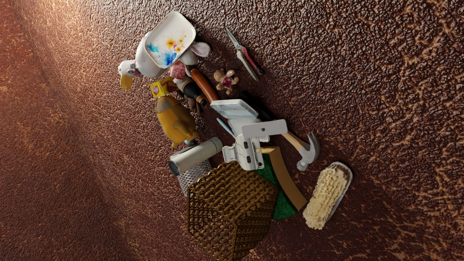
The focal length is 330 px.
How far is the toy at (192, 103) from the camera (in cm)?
132.9
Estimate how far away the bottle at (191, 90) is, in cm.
126.9
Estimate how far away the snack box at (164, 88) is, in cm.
135.5
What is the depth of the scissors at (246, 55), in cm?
105.7
